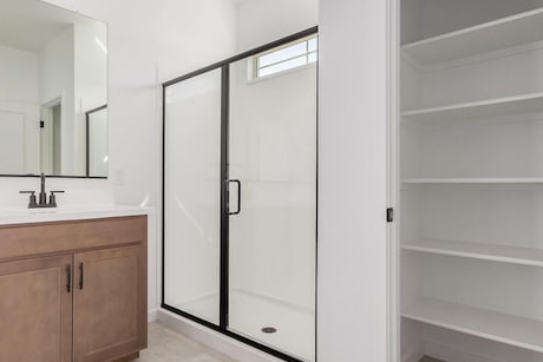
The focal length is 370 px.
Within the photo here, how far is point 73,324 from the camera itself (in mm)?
1792

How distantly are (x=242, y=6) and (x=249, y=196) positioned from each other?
83.4 inches

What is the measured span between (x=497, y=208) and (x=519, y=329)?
65cm

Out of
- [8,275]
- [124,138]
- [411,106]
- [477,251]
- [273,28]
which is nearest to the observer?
[8,275]

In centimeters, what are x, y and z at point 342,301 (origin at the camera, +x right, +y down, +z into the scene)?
(32, 54, 169)

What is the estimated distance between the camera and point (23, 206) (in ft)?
7.03

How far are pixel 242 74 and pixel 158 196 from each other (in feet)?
3.86

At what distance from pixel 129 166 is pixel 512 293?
8.39 ft

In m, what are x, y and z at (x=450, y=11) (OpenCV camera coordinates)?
(1.10, -1.05, 2.38)

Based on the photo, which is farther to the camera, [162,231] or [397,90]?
[162,231]

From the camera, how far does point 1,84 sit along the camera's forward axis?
6.98 ft

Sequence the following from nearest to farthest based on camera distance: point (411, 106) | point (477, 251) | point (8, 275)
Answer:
point (8, 275) → point (477, 251) → point (411, 106)

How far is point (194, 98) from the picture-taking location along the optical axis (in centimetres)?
272

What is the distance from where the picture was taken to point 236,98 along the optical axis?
2453 millimetres

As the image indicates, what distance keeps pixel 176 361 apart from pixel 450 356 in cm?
166

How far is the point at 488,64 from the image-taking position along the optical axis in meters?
2.17

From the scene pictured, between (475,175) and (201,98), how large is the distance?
184 cm

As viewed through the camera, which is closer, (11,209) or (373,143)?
(373,143)

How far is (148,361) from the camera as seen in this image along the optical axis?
7.12ft

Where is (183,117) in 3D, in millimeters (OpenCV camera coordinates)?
(-674, -483, 2793)

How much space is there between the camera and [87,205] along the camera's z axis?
2387 mm

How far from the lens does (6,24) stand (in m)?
2.13

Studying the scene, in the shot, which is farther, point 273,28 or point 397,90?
point 273,28
